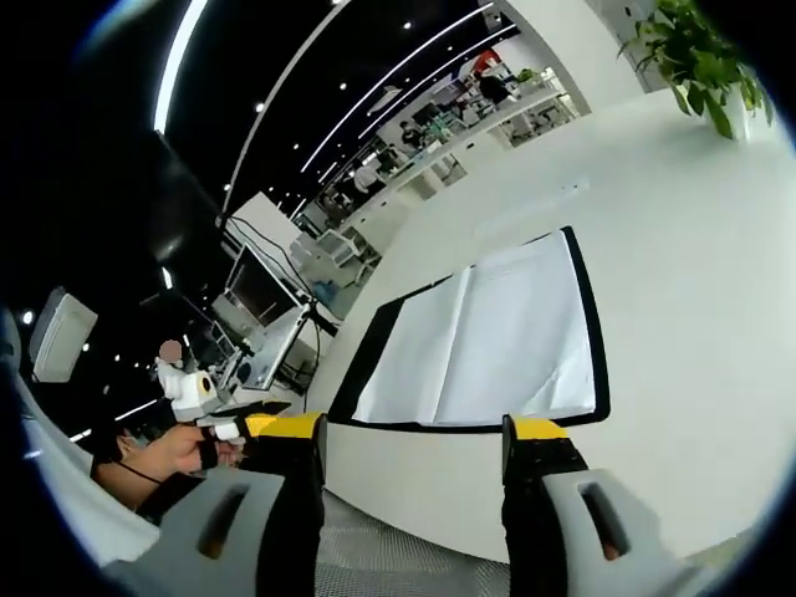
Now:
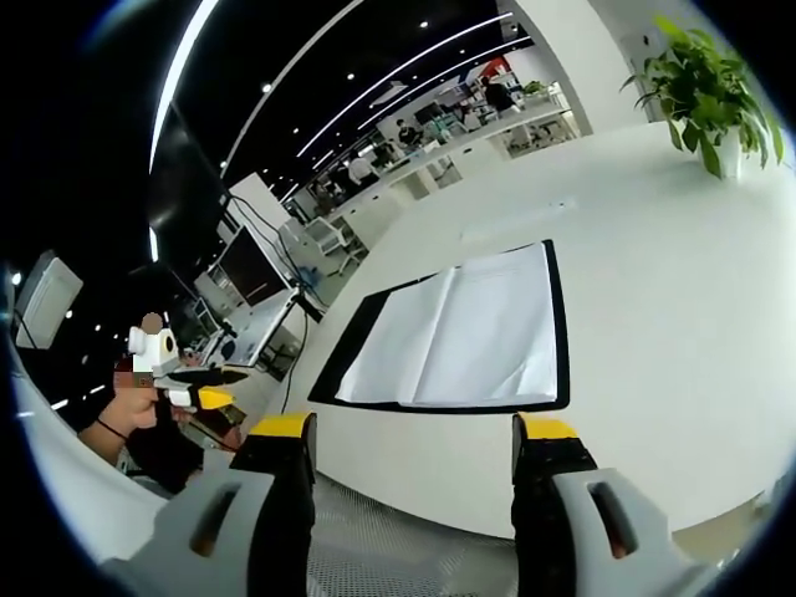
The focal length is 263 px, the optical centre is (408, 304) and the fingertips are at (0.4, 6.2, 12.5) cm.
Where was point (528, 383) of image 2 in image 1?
[563, 393]
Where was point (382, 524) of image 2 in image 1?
[405, 553]
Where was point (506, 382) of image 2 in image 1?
[538, 394]
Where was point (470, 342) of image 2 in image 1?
[492, 349]
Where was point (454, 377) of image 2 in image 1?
[477, 391]
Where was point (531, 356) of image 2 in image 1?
[564, 361]
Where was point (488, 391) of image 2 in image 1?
[517, 405]
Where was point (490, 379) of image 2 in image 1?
[519, 392]
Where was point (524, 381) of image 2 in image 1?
[558, 391]
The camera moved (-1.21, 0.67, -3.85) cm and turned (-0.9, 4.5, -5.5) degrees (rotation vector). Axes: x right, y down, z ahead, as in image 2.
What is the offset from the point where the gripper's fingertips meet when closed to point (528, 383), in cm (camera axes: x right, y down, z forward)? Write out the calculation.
Match in image 1: (563, 393)
Lens distortion: too large to triangulate
Depth ≈ 25.5 cm
Right of the camera ≈ 13.0 cm
Down from the camera ≈ 8.6 cm
From the fingertips = (right, down, depth) - fingertips = (13.0, 8.6, 25.5) - (0.4, 6.2, 12.5) = (12.6, 2.4, 13.0) cm
Is that point where the fingertips would close? no
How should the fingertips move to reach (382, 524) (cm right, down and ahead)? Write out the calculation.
Match in image 1: (405, 553)
Lens distortion: too large to triangulate
Depth ≈ 22.5 cm
Right of the camera ≈ -3.1 cm
Down from the camera ≈ 25.6 cm
From the fingertips = (right, down, depth) - fingertips = (-3.1, 25.6, 22.5) - (0.4, 6.2, 12.5) = (-3.5, 19.4, 10.0) cm
Is that point where the fingertips would close? no
